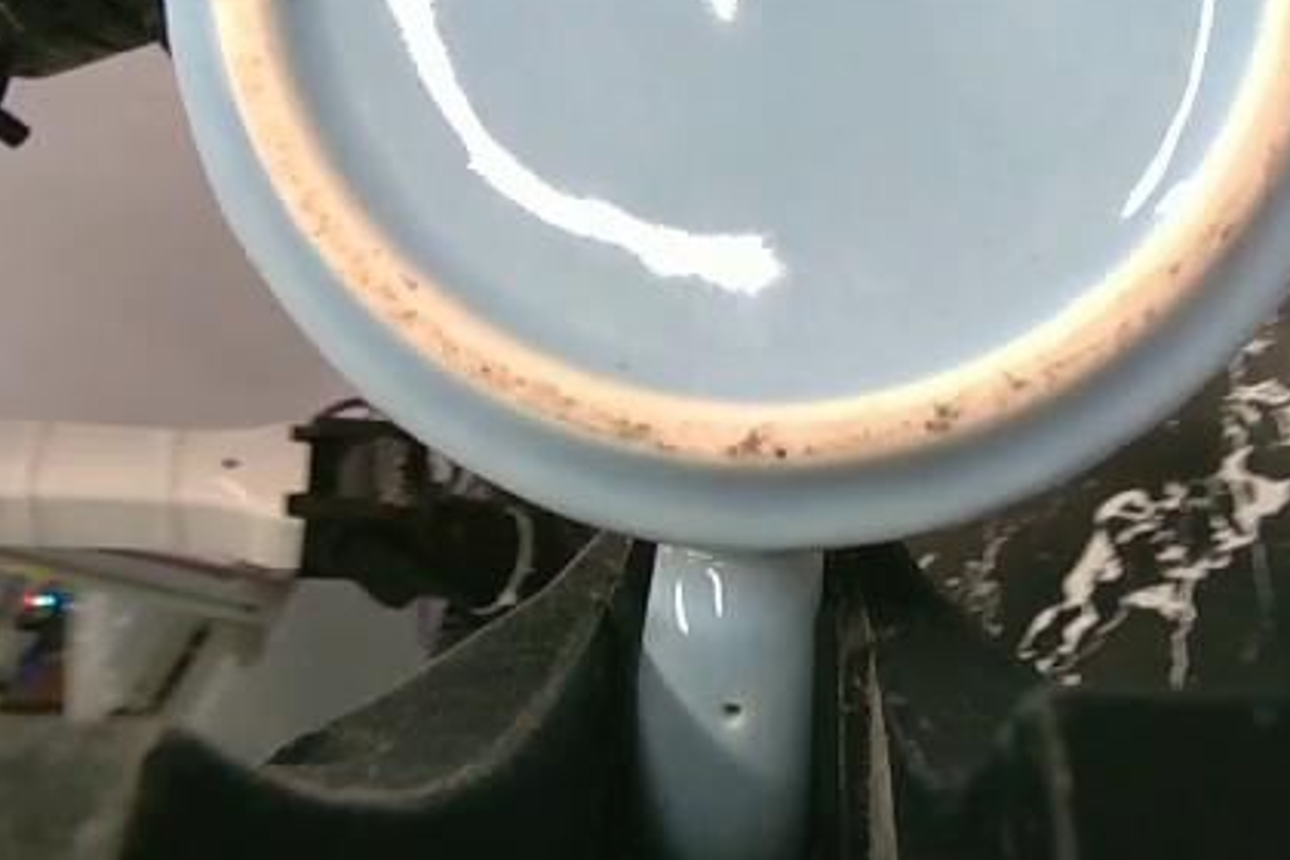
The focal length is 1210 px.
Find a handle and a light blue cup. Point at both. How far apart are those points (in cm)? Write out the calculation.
Handle: at (726, 692), depth ~ 10.6 cm
Light blue cup: at (781, 81), depth ~ 9.7 cm
Difference across the image ~ 5.2 cm
Depth difference = 10.6 - 9.7 = 0.9 cm
Straight-line distance = sqrt(difference across the image**2 + depth difference**2) = sqrt(5.2**2 + 0.9**2) = 5.3 cm
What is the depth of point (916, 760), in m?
0.068
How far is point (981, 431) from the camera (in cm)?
9.3
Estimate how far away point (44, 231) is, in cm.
83.2
